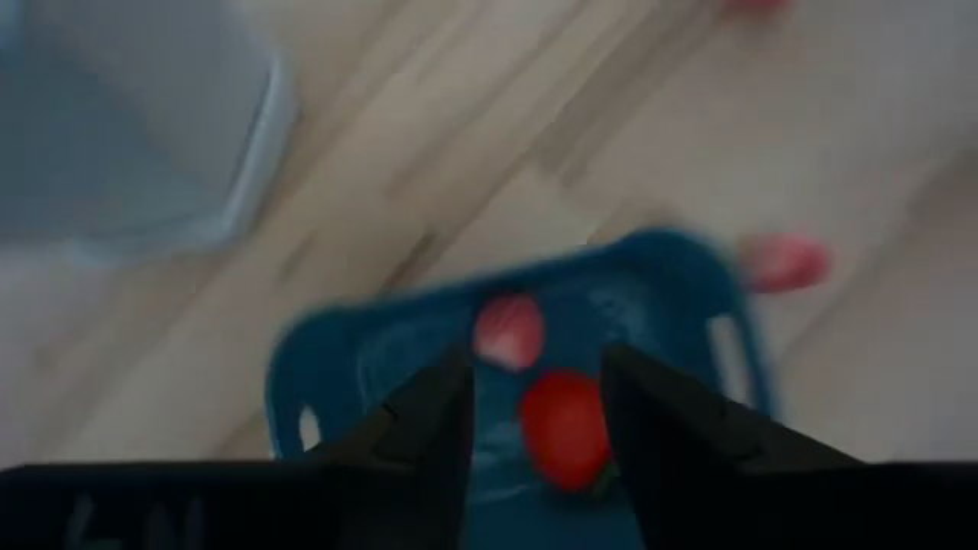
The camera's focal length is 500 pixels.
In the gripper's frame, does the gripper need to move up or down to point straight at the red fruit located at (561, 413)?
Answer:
It's down.
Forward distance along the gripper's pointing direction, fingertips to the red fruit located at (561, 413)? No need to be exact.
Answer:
0.06 meters more.
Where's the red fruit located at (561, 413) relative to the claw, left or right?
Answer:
Right, that's it.
